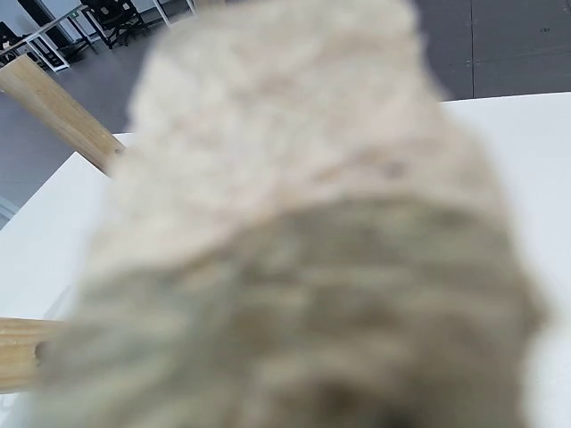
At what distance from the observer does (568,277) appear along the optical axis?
0.665 feet
